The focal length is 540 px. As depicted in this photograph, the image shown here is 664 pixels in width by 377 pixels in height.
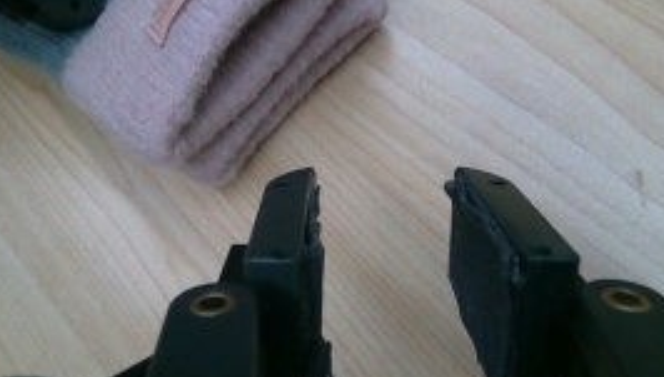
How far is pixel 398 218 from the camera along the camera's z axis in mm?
150

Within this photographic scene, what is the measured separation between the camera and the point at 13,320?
6.33 inches

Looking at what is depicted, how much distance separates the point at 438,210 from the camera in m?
0.149

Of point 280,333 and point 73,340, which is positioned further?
point 73,340

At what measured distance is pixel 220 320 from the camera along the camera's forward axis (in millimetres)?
66

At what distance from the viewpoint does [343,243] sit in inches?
5.94

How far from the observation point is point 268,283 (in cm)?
7.3

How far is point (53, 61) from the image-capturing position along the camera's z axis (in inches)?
6.79

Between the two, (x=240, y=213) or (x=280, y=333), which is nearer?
(x=280, y=333)

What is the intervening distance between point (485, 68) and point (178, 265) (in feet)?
0.347

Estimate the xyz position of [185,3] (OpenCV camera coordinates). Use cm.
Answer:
(-3.7, -4.7, 13.6)

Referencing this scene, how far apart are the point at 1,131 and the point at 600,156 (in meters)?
0.186

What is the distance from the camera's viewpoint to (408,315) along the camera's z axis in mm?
143

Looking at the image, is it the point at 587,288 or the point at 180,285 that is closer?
the point at 587,288

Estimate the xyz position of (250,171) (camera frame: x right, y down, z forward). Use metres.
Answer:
(-0.024, -0.005, 0.161)

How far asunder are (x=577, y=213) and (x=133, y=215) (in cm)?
12.6

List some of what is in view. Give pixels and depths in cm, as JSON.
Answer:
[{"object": "stacked cuffs", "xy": [235, 36], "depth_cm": 13.4}]

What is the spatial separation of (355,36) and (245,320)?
0.112 metres
